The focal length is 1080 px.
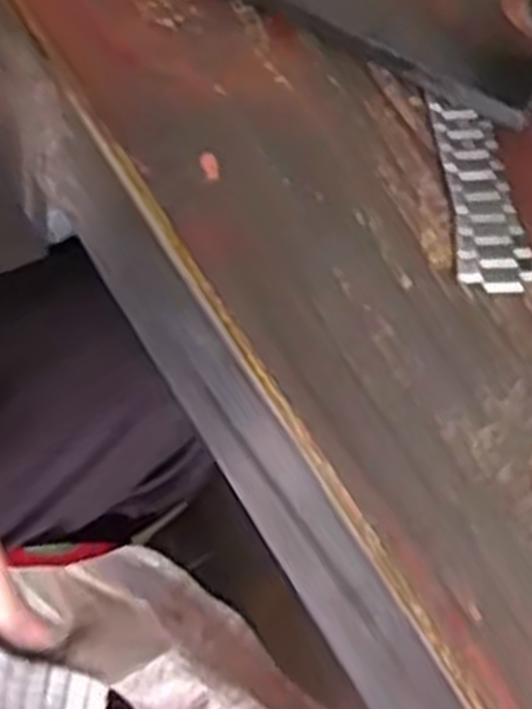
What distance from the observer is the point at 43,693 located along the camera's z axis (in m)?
0.39

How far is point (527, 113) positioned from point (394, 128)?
0.04 m

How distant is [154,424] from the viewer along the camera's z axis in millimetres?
519

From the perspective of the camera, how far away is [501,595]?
0.32 m

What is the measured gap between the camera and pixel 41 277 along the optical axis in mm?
506

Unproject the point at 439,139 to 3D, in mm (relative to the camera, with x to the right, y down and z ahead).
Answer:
(57, -72, 360)

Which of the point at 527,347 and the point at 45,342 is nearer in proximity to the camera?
the point at 527,347

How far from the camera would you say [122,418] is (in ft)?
1.64

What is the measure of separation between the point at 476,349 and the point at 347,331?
3.9 centimetres

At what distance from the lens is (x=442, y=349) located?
338 mm

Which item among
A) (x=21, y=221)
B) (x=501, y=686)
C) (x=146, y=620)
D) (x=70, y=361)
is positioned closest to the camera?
(x=501, y=686)

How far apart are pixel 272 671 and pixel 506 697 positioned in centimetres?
32.5

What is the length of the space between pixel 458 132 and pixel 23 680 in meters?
0.24

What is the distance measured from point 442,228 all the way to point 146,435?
22.2 cm

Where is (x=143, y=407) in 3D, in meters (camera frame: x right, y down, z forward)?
(-0.057, 0.024, 0.499)

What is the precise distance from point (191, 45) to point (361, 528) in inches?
6.57

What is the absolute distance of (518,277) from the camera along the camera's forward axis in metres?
0.35

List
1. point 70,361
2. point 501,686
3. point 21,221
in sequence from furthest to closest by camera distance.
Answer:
point 21,221 > point 70,361 > point 501,686

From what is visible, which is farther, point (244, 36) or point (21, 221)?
point (21, 221)

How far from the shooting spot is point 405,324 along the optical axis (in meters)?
0.34

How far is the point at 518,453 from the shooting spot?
1.089ft

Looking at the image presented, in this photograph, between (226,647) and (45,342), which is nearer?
(45,342)

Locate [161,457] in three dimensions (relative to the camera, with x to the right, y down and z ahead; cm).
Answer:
(-5.4, 5.0, 55.4)
